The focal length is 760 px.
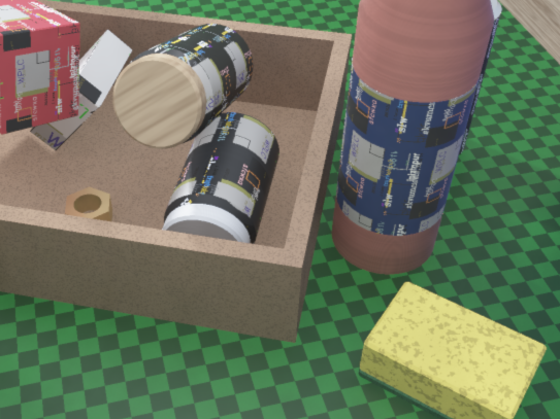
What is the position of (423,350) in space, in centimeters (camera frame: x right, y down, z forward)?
(8.5, 8.4, 45.5)

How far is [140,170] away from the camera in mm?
611

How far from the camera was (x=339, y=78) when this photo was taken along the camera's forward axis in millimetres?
586

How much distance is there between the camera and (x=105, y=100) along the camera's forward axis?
67.7 cm

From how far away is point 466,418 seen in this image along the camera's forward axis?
1.468 feet

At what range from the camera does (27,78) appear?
0.531 meters

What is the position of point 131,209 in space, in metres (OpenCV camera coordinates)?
(-0.114, 0.000, 0.579)

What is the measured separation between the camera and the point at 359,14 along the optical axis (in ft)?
1.445

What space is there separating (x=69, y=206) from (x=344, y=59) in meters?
0.241

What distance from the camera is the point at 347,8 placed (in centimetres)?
80.7

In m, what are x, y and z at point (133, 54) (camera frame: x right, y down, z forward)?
(-0.128, -0.137, 0.666)

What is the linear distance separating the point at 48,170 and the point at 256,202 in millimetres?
193

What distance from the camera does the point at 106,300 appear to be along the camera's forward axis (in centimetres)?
50.5

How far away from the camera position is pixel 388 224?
20.10 inches
